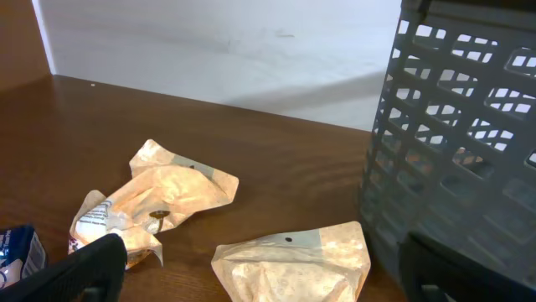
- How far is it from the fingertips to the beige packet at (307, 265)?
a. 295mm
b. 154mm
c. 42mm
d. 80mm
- b.
